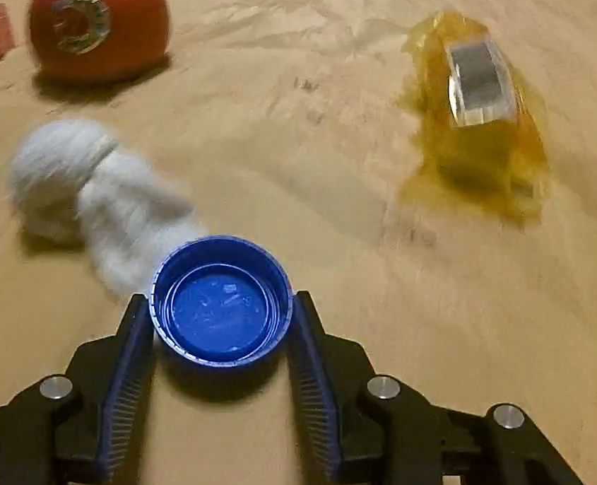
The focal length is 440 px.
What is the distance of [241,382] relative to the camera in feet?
0.390

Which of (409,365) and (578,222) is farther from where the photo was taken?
(578,222)

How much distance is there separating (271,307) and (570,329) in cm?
10.7

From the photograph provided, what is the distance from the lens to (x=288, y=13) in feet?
0.850

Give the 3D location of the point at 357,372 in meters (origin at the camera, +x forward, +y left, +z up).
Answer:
(0.090, -0.013, -0.028)

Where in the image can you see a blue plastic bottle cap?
(223,300)

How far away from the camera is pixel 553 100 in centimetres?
21.8

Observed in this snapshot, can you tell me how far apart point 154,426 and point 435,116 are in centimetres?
15.4

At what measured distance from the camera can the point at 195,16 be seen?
0.252m

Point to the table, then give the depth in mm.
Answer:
(574, 348), 126 mm

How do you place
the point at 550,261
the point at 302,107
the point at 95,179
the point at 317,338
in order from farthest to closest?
the point at 302,107, the point at 550,261, the point at 95,179, the point at 317,338

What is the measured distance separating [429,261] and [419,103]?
92 millimetres

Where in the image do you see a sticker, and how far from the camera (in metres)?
(97, 24), 0.157 metres

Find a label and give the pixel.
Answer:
(479,109)

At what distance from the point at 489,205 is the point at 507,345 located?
2.34 inches

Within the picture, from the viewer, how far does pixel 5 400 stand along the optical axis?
0.105 m

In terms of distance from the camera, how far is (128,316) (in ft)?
0.332

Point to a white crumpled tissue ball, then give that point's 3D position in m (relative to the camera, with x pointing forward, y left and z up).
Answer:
(87,194), at (0.120, 0.064, 0.014)

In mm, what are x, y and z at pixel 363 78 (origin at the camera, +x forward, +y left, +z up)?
(211, -36, 83)

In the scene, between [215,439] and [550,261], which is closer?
[215,439]

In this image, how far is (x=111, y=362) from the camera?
0.278ft

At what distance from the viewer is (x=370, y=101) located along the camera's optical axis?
19.8 centimetres
